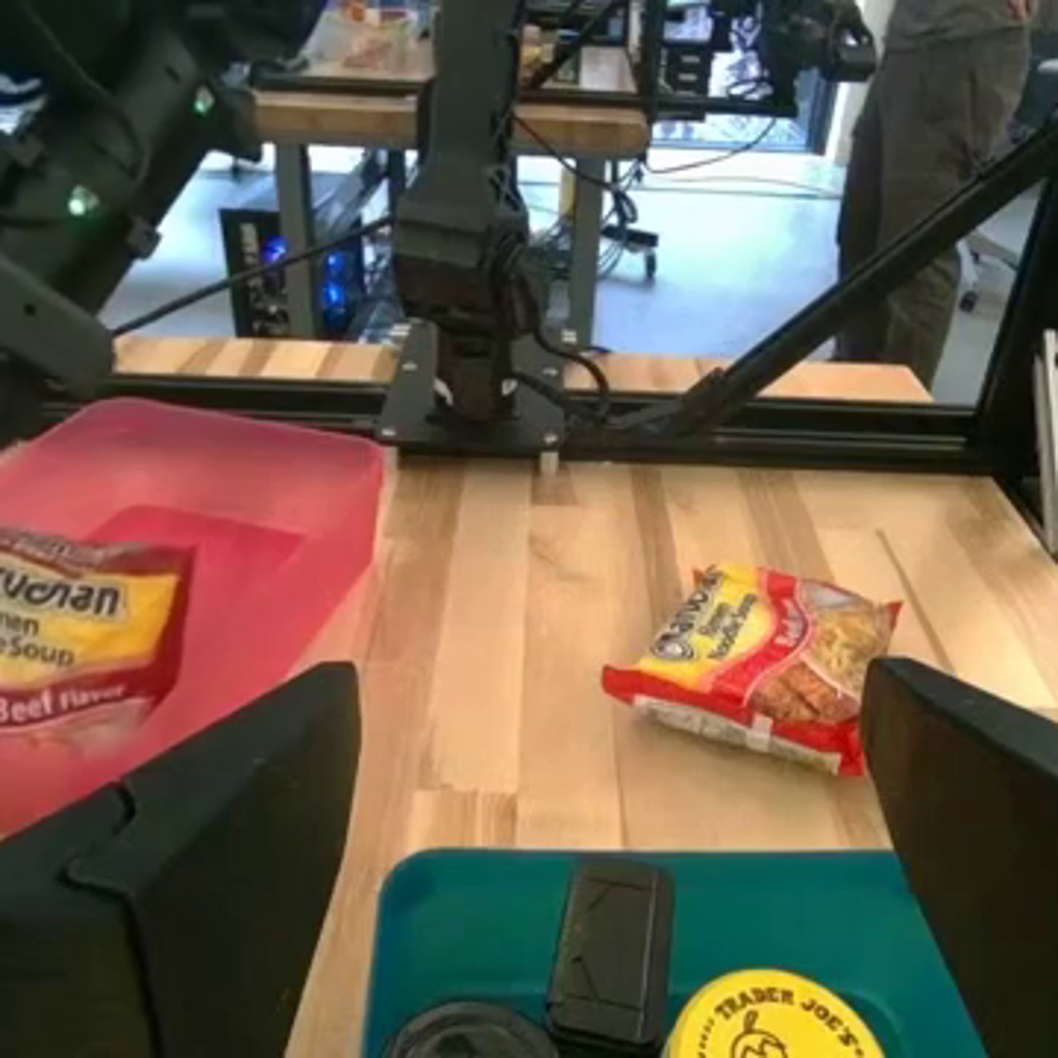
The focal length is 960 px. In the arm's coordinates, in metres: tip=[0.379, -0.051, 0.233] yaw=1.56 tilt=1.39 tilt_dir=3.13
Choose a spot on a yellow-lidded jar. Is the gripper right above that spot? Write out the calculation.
Yellow-lidded jar: pixel (759, 1015)
Spot straight below the gripper: below the picture
Gap right in the picture: about 0.042 m
Gap up in the picture: about 0.046 m
Picture right, in the arm's axes = (cos(yaw), sin(yaw)) = (cos(1.56), sin(1.56)) = (0.011, 1.000)
Picture up, in the arm's axes = (-sin(yaw), cos(yaw)) = (-1.000, 0.011)
Move = gap right * picture right + gap up * picture up = 0.042 * (0.011, 1.000) + 0.046 * (-1.000, 0.011) = (-0.046, 0.043) m
New position = tip + move = (0.379, -0.051) + (-0.046, 0.043) = (0.333, -0.008) m
Length of the move = sqrt((-0.046)^2 + 0.043^2) = 0.063 m
Lined up (within 0.02 m)? 0.063 >= 0.02, so no
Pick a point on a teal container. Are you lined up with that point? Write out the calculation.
Teal container: pixel (806, 912)
Spot straight below the gripper: below the picture
Gap right in the picture: about 0.082 m
Gap up in the picture: about 0.125 m
Picture right, in the arm's axes = (cos(yaw), sin(yaw)) = (cos(1.56), sin(1.56)) = (0.011, 1.000)
Picture up, in the arm's axes = (-sin(yaw), cos(yaw)) = (-1.000, 0.011)
Move = gap right * picture right + gap up * picture up = 0.082 * (0.011, 1.000) + 0.125 * (-1.000, 0.011) = (-0.124, 0.083) m
New position = tip + move = (0.379, -0.051) + (-0.124, 0.083) = (0.255, 0.032) m
Length of the move = sqrt((-0.124)^2 + 0.083^2) = 0.149 m
Lined up (within 0.02 m)? 0.149 >= 0.02, so no
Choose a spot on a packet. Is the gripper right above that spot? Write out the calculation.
Packet: pixel (747, 677)
Spot straight below the gripper: below the picture
Gap right in the picture: about 0.083 m
Gap up in the picture: about 0.247 m
Picture right, in the arm's axes = (cos(yaw), sin(yaw)) = (cos(1.56), sin(1.56)) = (0.011, 1.000)
Picture up, in the arm's axes = (-sin(yaw), cos(yaw)) = (-1.000, 0.011)
Move = gap right * picture right + gap up * picture up = 0.083 * (0.011, 1.000) + 0.247 * (-1.000, 0.011) = (-0.246, 0.086) m
New position = tip + move = (0.379, -0.051) + (-0.246, 0.086) = (0.133, 0.035) m
Length of the move = sqrt((-0.246)^2 + 0.086^2) = 0.261 m
Lined up (within 0.02 m)? 0.261 >= 0.02, so no
